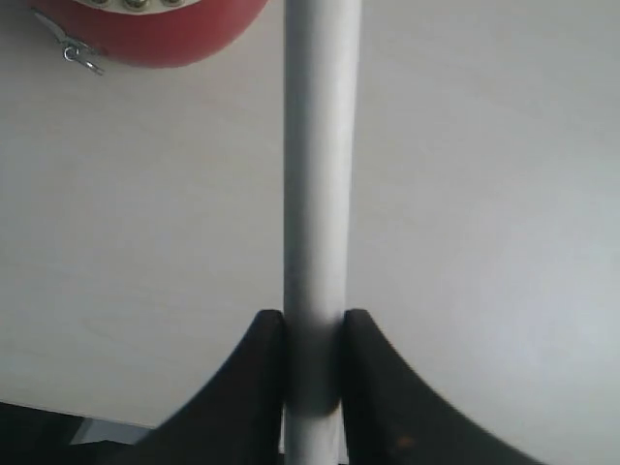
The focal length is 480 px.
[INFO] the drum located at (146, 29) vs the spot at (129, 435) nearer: the drum located at (146, 29)
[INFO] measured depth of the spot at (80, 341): 28cm
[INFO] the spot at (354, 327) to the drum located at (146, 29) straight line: 17cm
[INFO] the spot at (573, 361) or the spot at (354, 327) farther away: the spot at (573, 361)
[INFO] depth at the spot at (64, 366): 28cm
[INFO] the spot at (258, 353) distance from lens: 9cm
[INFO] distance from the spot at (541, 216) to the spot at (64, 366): 32cm
